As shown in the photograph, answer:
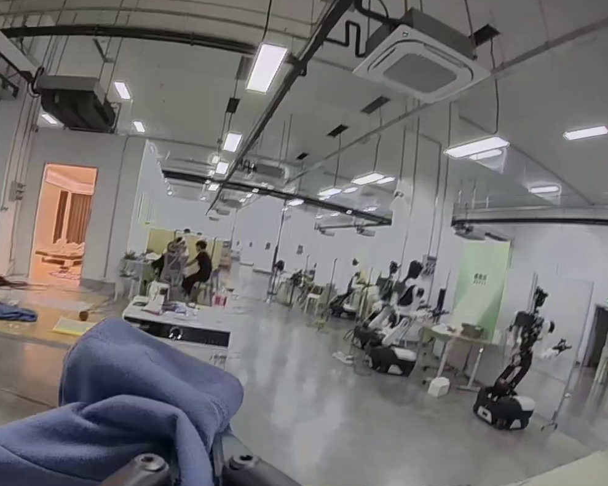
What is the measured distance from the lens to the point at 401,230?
7.332 m

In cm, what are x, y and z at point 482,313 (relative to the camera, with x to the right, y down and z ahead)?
(273.6, 94.1, 486.3)

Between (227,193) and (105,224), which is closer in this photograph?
(105,224)

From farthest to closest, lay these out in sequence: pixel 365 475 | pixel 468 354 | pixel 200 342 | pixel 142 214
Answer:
pixel 142 214
pixel 468 354
pixel 365 475
pixel 200 342

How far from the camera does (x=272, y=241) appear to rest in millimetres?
8248

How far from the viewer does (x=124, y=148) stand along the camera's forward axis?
19.955ft

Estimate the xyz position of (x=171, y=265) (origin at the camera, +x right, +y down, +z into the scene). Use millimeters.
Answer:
(-2366, 388, 5938)

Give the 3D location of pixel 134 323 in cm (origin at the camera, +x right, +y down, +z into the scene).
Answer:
(-86.2, 41.0, 160.7)

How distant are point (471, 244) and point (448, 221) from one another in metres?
1.937

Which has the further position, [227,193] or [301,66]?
[227,193]

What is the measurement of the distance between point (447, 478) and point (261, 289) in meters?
6.387

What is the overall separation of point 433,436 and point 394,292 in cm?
272.5

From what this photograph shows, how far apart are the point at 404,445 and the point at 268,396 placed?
135.3cm

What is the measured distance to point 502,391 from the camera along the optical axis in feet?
11.314

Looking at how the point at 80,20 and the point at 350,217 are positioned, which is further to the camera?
the point at 350,217

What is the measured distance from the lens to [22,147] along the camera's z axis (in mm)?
4983

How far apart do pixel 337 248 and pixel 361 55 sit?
5505 millimetres

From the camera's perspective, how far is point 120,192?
6.031 meters

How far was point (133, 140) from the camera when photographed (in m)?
6.173

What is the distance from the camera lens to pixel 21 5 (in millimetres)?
3946

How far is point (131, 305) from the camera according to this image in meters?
1.814

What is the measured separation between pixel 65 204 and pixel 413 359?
6.949 meters

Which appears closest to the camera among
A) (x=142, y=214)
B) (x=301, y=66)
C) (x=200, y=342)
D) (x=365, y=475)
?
(x=200, y=342)
